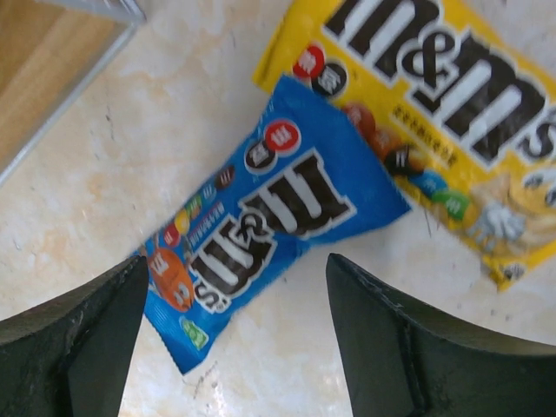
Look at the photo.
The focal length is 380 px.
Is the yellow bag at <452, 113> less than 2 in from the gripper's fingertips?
No.
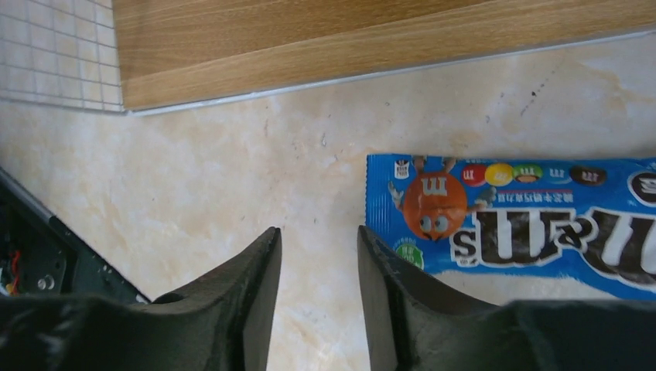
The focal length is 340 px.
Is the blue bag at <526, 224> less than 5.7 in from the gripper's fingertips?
Yes.
